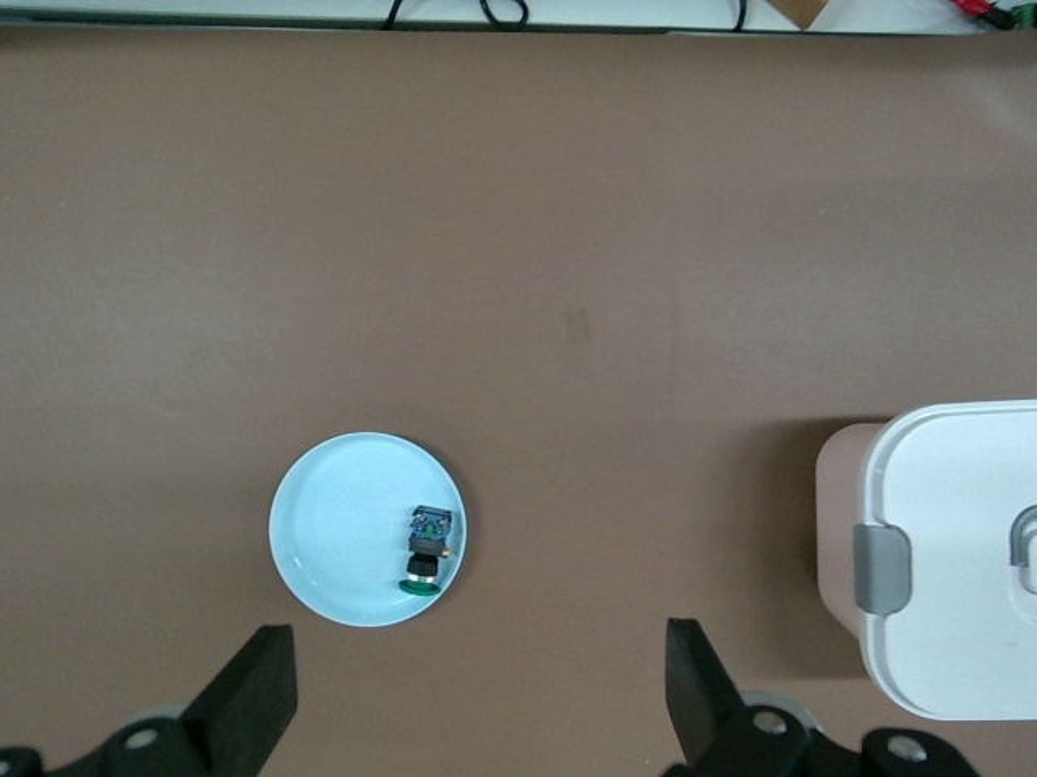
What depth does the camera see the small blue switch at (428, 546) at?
approx. 22.7 inches
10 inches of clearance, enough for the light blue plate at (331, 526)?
yes
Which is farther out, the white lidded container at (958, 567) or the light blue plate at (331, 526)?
the light blue plate
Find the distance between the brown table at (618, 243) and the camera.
approx. 23.8 inches
